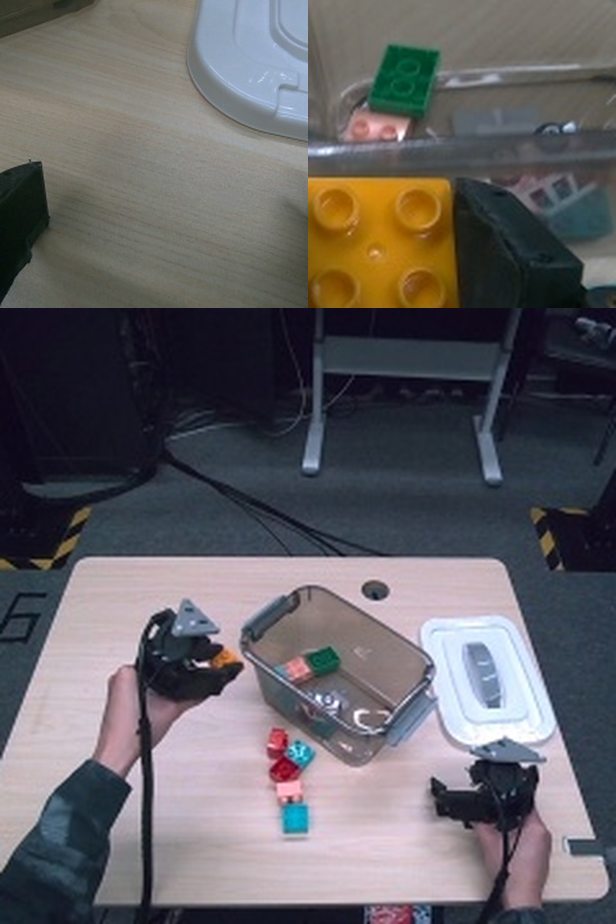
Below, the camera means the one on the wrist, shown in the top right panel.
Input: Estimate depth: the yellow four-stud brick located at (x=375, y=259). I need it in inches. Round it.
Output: 4 inches
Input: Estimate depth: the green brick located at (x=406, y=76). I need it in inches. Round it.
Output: 12 inches
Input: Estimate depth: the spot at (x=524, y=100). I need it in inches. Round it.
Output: 13 inches
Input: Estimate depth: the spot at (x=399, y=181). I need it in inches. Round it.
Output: 4 inches
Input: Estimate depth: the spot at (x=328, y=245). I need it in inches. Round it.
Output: 4 inches
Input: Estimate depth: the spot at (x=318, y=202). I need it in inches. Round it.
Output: 4 inches
